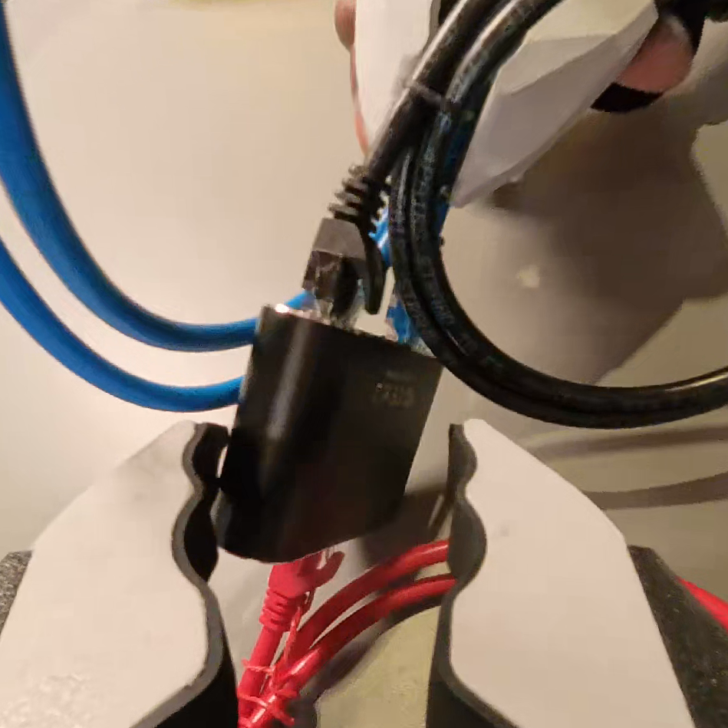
the spot at pixel 691,124 z distance from camera:
283 mm.
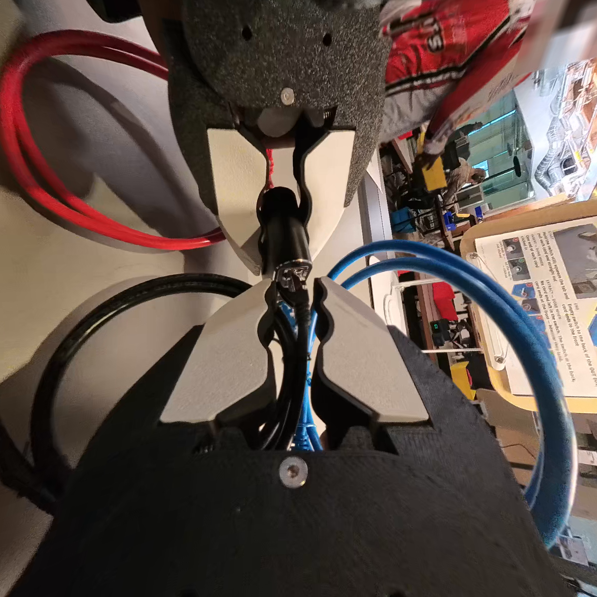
the spot at pixel 118,341 z distance from camera:
147 mm.
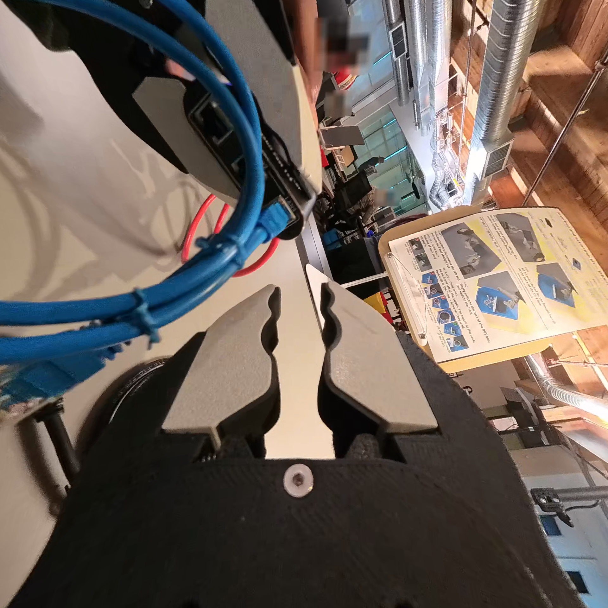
the spot at pixel 434,235 z distance from camera:
566 mm.
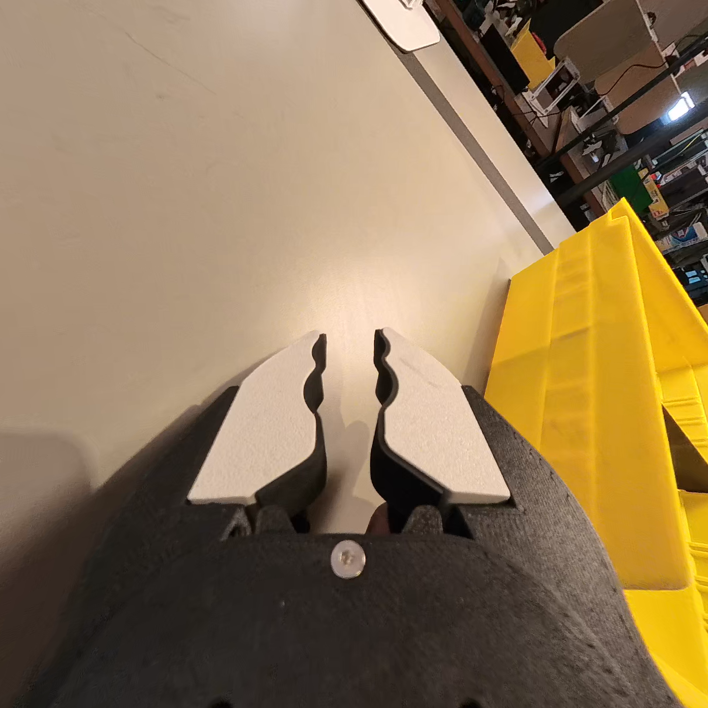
the spot at pixel 704,633 z distance from camera:
198 mm.
